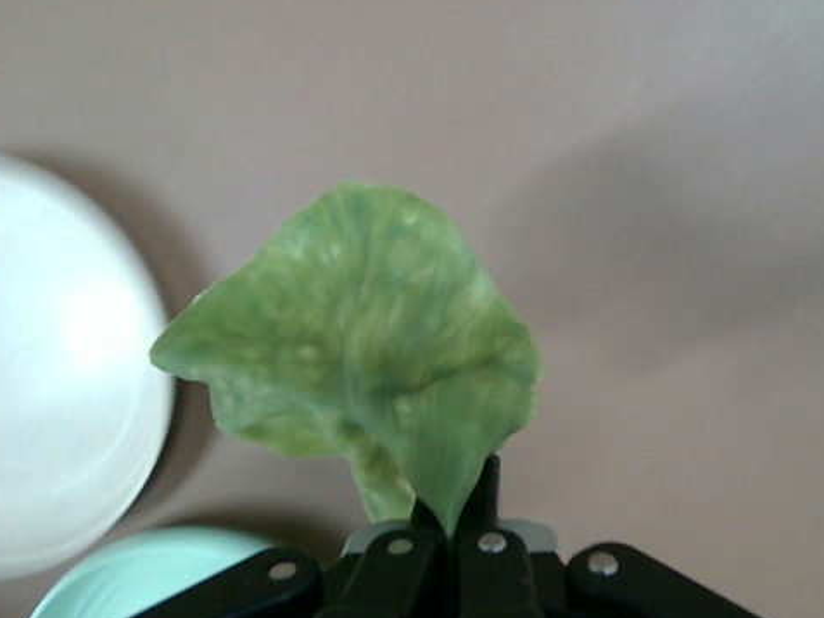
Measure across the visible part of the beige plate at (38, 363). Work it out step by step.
True size ≈ 18.2 cm
Edges: (62, 180), (62, 563)
Apparent size = 563 - 180 = 383 px
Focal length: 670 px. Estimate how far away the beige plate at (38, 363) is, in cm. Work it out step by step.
Depth = focal length · true size / apparent size = 670 · 18.2 / 383 = 31.8 cm
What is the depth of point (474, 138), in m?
0.302
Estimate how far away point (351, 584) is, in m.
0.105
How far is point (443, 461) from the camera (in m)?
0.131
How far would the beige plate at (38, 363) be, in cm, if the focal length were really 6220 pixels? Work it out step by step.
Depth = focal length · true size / apparent size = 6220 · 18.2 / 383 = 295.6 cm
